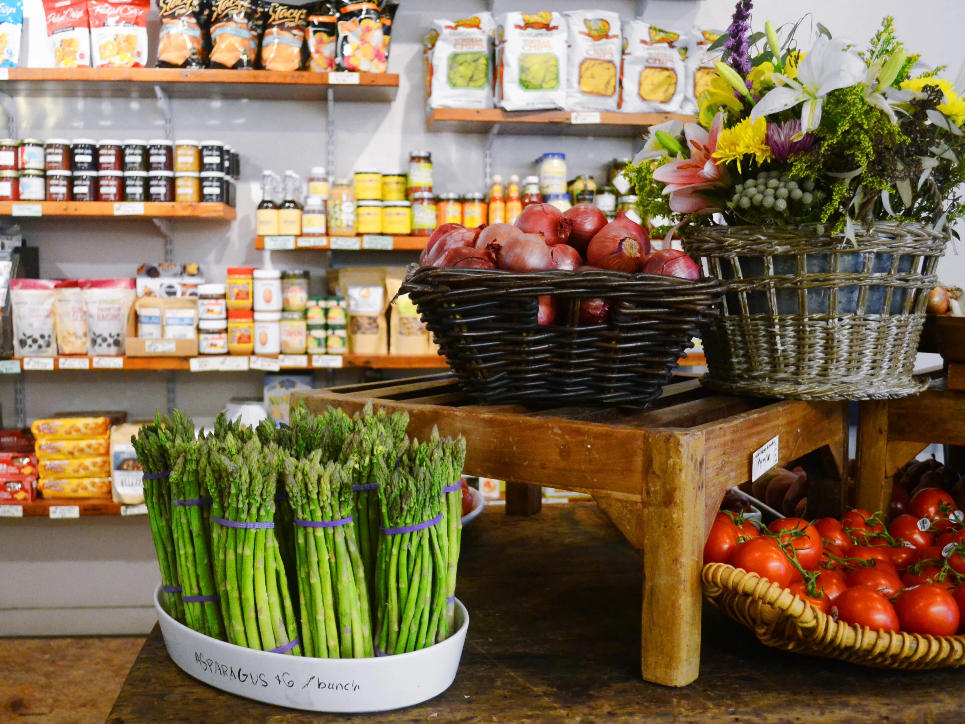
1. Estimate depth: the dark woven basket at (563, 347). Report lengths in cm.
145.2
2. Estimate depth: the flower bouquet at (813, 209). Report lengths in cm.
152.9
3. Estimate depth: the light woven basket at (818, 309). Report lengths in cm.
152.8
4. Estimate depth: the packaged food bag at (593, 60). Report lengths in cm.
314.5
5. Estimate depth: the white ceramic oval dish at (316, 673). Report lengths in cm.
127.7
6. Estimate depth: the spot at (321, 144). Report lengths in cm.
350.1
